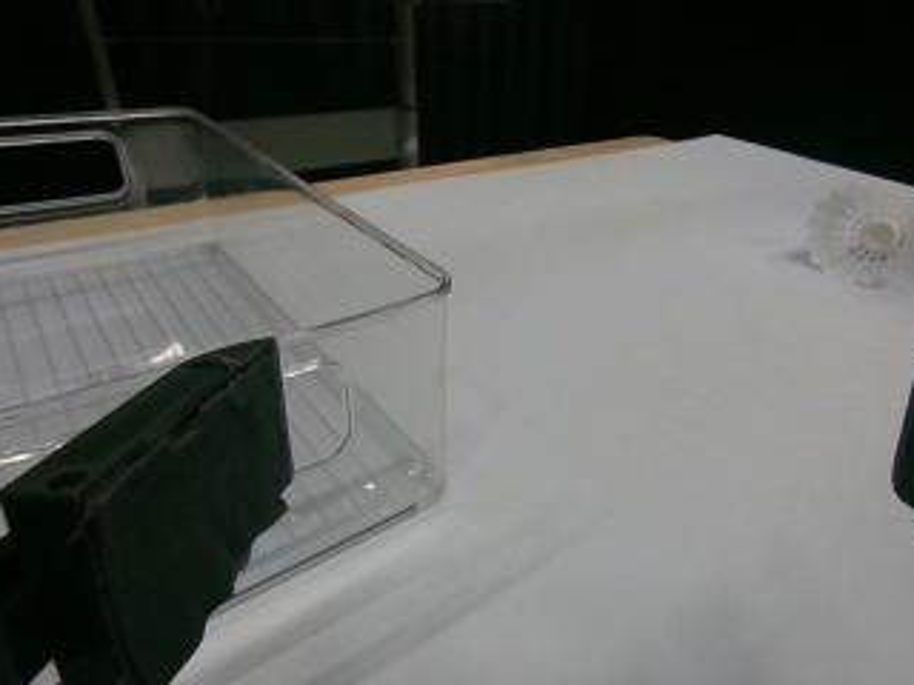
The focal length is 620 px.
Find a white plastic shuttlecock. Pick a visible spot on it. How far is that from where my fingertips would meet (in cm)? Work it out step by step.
Where the fingertips would meet: at (587, 384), depth ≈ 11.4 cm
White plastic shuttlecock: at (864, 221), depth ≈ 39.2 cm
Ahead = object depth − fingertip depth = 39.2 − 11.4 = 27.8 cm
Right of the fingertips ≈ 20.0 cm
Down from the fingertips ≈ -8.5 cm
Distance = √(ahead² + right² + down²) = √(27.8² + 20.0² + (-8.5)²) = 35.3 cm
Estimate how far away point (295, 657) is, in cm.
15.7
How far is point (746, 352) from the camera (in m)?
0.304
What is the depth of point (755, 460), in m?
0.235
